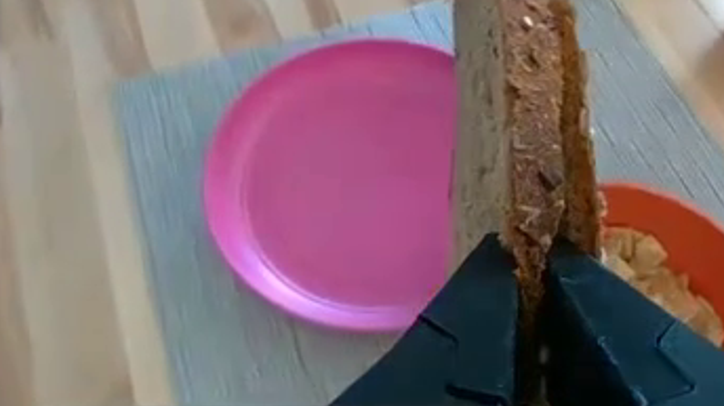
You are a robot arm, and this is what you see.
The surface at (45, 95) vs the surface at (668, 348), which is nearer the lens? The surface at (668, 348).
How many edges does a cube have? Twelve edges
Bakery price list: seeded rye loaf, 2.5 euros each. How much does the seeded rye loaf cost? The seeded rye loaf costs 2.5 euros.
Estimate the camera's range to the surface at (722, 116). (Unit: centimeters) About 44.0 cm.
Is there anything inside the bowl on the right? Yes, there are pale tan chunks in it.
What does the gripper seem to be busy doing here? It seems to be moving some bread, perhaps to put it on the plate.
From where this photo was taken, how far away is the surface at (697, 213)? (Unit: centimeters) About 32.8 cm.
is the spot @ (516, 137) behind the surface at (268, 169) depth-wise No.
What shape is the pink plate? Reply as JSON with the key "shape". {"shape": "round"}
